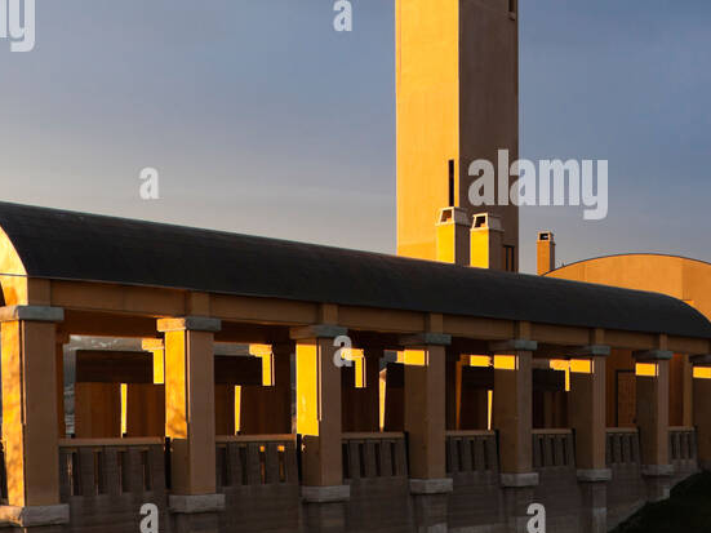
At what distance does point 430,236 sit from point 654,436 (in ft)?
50.2

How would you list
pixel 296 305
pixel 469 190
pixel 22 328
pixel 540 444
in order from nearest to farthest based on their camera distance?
1. pixel 22 328
2. pixel 296 305
3. pixel 540 444
4. pixel 469 190

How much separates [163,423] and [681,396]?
778 inches

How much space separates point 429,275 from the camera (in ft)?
97.5

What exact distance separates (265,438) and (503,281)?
948cm

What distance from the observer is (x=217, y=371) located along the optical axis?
1228 inches

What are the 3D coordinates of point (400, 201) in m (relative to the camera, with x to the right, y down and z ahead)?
(2.17, -3.03, 48.36)

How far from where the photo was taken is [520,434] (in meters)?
31.4

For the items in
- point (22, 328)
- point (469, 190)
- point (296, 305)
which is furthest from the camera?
point (469, 190)

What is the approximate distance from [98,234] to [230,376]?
851cm

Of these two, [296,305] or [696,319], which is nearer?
[296,305]

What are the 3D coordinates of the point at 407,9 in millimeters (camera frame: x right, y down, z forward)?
(2437, -11957, 47900)

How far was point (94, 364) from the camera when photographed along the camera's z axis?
98.1 feet

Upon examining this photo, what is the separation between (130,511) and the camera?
2351 centimetres

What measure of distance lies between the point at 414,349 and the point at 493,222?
13.7m

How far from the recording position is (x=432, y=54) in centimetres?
4670

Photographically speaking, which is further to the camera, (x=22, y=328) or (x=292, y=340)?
(x=292, y=340)

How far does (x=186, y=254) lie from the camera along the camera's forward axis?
24.6 metres

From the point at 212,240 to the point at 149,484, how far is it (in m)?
5.76

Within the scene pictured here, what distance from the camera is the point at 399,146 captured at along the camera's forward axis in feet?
158

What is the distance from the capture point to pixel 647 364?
3656cm

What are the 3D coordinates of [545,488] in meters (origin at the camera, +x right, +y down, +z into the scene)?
(6.09, 7.14, 32.66)

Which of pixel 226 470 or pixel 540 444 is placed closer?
pixel 226 470
